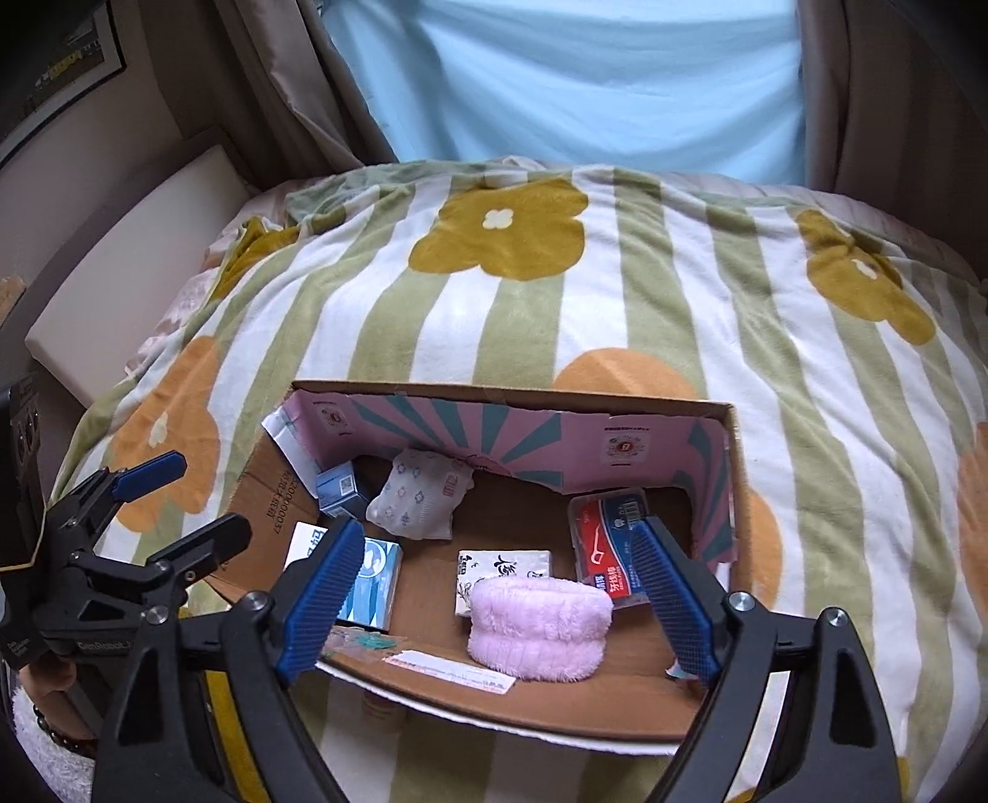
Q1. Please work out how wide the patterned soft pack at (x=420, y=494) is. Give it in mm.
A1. Somewhere near 53 millimeters.

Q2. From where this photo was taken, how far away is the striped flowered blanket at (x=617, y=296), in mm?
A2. Looks like 370 millimeters.

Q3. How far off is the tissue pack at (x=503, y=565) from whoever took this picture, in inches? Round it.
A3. Depth: 9 inches.

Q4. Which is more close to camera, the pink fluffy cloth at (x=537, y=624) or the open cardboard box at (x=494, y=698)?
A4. The open cardboard box, I think.

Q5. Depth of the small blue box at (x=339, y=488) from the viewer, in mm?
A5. Somewhere near 276 millimeters.

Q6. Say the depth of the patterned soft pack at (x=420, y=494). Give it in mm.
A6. Estimated at 260 millimeters.

